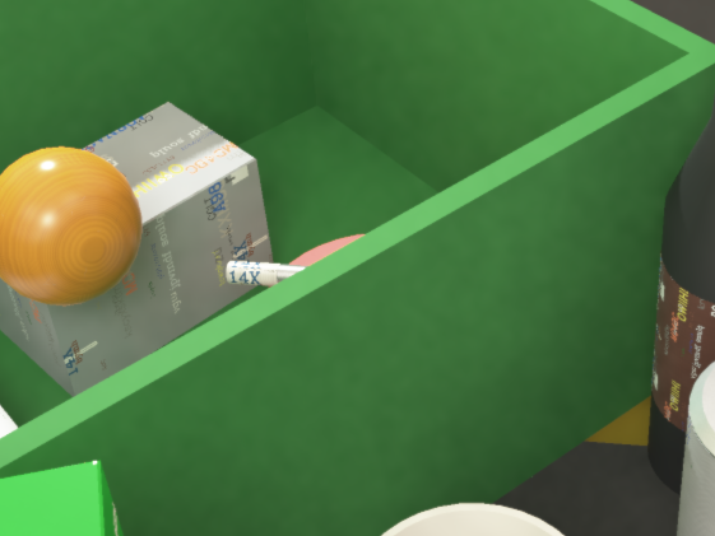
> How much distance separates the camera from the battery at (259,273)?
661 mm.
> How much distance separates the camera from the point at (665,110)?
558 mm.
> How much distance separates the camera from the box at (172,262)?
690 mm.
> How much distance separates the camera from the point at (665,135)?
567 mm.
